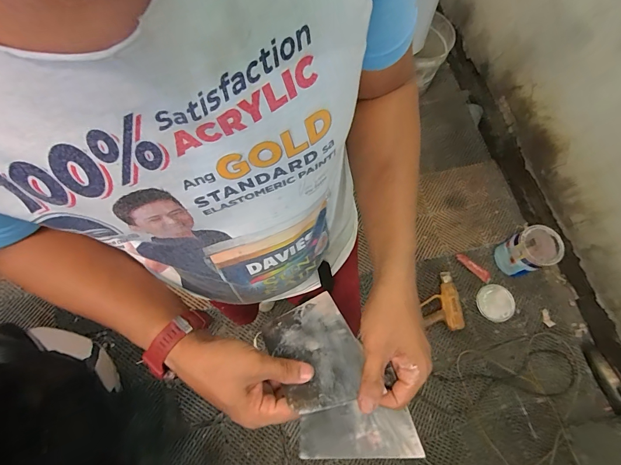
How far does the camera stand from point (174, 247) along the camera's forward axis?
1.163 ft

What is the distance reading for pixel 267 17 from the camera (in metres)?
0.20

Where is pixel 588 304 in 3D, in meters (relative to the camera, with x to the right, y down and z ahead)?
(1.277, 0.331, 1.604)

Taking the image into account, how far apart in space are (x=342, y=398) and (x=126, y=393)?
1.23m

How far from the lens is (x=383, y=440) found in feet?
1.22

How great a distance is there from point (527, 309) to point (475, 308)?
217mm

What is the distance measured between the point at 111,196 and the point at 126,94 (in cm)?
8.6

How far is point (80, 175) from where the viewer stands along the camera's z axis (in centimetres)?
23.4

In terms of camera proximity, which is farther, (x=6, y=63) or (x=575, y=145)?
(x=575, y=145)

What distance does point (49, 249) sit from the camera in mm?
358

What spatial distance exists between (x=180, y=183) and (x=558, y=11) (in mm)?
1844

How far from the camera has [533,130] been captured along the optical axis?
1.66 m

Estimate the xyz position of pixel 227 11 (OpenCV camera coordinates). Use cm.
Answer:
(-4.5, -12.0, 19.0)

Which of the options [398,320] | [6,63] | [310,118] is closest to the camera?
[6,63]

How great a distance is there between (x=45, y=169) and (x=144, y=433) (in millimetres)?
1346

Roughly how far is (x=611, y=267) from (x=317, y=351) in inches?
63.44

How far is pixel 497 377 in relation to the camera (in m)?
1.36

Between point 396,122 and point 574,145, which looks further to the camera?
point 574,145

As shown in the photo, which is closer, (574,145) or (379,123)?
(379,123)

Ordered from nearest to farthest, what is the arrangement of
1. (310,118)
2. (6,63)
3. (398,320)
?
(6,63) → (310,118) → (398,320)

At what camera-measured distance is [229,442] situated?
1.28 meters

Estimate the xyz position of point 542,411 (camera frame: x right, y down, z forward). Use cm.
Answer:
(88.8, 68.4, 133.6)

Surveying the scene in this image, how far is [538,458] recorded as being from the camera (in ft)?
4.23
